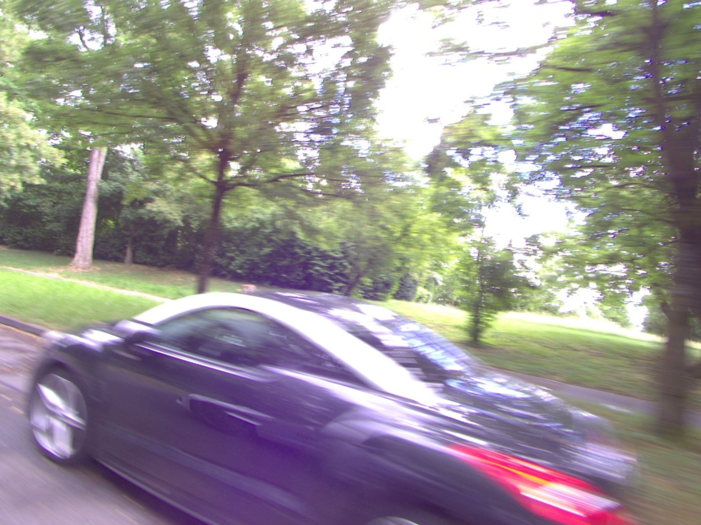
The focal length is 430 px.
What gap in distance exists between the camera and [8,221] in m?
24.5

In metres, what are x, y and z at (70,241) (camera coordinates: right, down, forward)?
(-14.93, -1.07, 22.89)

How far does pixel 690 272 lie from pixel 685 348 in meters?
0.78

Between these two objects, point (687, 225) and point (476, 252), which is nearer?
point (687, 225)

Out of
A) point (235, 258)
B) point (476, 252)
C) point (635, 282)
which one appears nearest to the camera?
point (476, 252)

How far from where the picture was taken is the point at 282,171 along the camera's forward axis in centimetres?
981

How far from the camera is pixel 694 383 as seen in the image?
4.55 meters

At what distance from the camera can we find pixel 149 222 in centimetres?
2218

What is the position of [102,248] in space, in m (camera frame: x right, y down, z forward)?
(-13.03, -0.70, 22.57)

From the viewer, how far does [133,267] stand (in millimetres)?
21070

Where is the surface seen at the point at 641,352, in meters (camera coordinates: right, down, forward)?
(8.45, 2.53, 12.58)

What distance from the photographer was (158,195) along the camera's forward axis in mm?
21043

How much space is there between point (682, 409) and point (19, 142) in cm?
1578

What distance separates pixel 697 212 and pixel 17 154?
15.2m

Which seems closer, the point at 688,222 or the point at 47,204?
the point at 688,222

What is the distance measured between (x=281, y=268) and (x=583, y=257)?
1157 cm

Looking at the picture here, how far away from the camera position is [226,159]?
8.07m

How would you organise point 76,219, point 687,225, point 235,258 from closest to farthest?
point 687,225
point 235,258
point 76,219

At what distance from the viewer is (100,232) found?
79.7 feet

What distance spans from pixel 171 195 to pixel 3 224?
45.9 feet

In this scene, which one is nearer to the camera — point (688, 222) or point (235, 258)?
point (688, 222)

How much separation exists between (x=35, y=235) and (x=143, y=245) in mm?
6884

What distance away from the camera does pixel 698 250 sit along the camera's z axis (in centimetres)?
465
